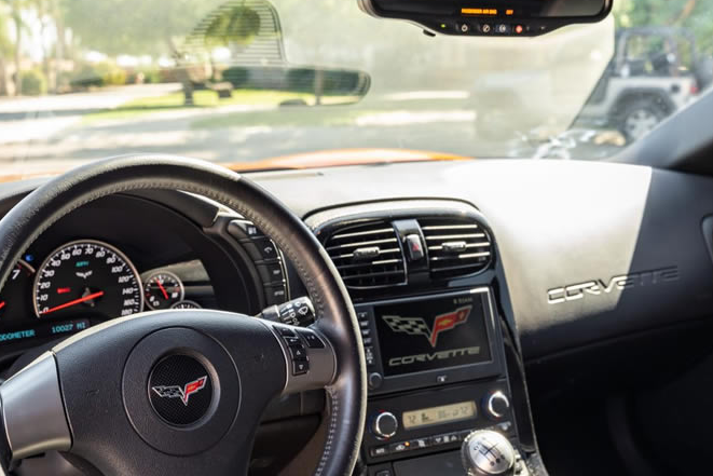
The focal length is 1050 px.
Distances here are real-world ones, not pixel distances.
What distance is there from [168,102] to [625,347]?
5.13ft

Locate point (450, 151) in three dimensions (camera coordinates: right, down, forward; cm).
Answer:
(27, -25, 314)

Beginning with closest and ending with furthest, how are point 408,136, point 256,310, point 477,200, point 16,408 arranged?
point 16,408 → point 256,310 → point 477,200 → point 408,136

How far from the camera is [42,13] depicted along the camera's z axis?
5728 millimetres

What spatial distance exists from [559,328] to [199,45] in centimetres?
128

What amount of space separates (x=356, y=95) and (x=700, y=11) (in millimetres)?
1097

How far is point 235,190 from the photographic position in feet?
5.21

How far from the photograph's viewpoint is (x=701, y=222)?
322cm

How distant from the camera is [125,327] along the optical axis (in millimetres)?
1514

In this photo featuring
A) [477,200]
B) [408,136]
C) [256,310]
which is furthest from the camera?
[408,136]

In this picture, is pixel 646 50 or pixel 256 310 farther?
pixel 646 50

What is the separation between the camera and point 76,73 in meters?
4.34

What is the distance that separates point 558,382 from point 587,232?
422mm

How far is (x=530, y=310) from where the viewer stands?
8.87ft

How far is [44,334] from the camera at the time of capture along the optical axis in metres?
2.06

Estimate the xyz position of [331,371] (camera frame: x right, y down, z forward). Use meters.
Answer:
(-0.04, 0.22, 1.69)

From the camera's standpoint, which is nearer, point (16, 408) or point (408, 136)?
point (16, 408)

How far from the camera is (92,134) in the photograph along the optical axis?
139 inches

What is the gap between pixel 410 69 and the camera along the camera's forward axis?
3.96m

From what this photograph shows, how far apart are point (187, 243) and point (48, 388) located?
30.3 inches

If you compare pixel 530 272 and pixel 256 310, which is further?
pixel 530 272

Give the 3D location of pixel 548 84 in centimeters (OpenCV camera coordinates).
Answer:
(63, -51, 358)

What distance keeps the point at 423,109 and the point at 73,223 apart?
5.94 feet
